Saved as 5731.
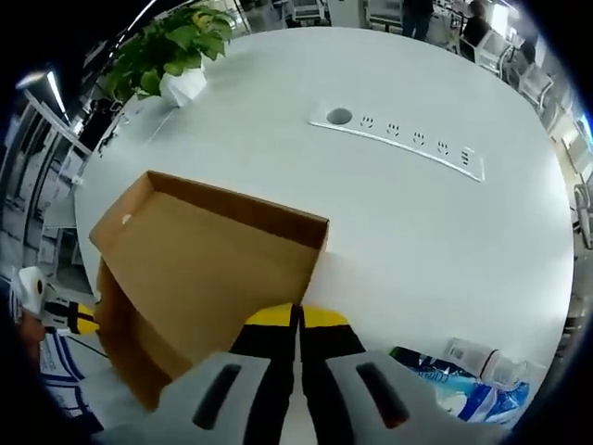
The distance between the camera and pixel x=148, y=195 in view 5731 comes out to 25.1 centimeters.
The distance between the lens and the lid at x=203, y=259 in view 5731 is 18.1 centimeters.
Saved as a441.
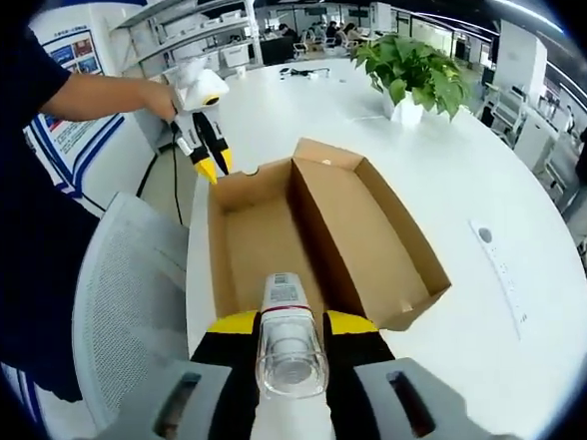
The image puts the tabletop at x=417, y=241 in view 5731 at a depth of 19.2 centimeters.
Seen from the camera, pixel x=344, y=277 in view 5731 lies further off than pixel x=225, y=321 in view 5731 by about 5.5 centimeters.
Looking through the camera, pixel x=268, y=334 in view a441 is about 8.3 centimeters away.
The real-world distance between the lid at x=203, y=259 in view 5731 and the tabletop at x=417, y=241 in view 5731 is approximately 23.5 centimeters.
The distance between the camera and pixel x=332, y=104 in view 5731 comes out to 29.1 centimeters.
